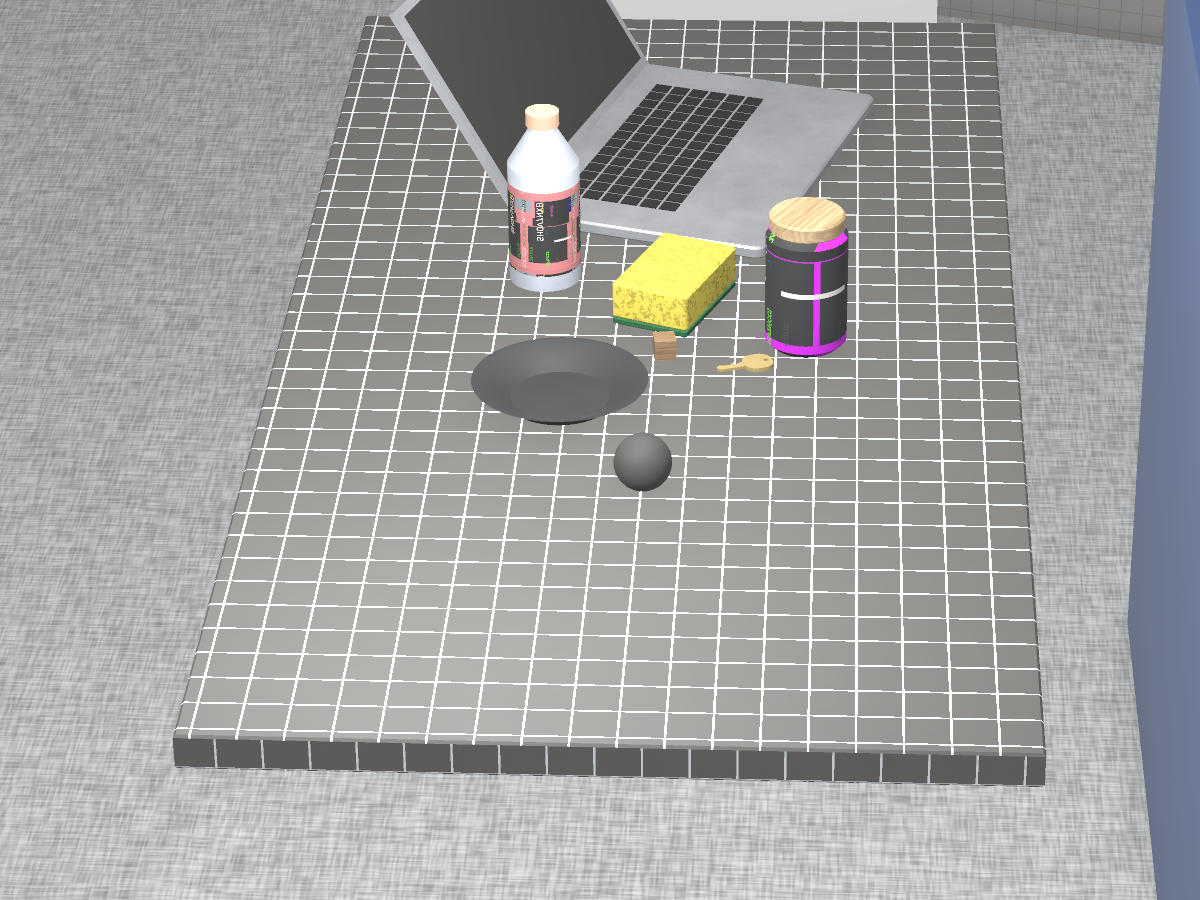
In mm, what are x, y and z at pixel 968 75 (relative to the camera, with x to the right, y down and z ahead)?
(368, -374, 4034)

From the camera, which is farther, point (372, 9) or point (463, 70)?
point (372, 9)

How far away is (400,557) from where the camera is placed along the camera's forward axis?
3.233 m

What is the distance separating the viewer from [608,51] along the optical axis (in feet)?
13.067

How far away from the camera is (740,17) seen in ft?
19.270

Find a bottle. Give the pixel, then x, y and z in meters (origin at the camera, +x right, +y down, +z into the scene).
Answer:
[544, 206], at (-0.049, -0.216, 3.592)

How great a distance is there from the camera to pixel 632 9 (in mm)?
5877

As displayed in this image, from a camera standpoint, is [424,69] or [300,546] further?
[424,69]

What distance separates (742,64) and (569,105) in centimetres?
25.4

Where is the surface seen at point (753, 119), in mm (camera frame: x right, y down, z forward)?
(149, -321, 3921)

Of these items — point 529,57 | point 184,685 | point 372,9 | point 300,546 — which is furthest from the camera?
point 372,9

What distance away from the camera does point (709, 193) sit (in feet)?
12.398

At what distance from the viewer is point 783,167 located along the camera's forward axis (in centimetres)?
382.6

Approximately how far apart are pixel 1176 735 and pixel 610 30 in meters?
0.886

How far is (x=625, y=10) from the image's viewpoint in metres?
5.878

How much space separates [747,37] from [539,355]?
73.6 centimetres

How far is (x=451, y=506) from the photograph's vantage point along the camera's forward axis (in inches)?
130.02

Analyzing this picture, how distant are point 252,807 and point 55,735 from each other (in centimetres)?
26.2

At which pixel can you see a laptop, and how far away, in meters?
(629, 117), 3.926 meters
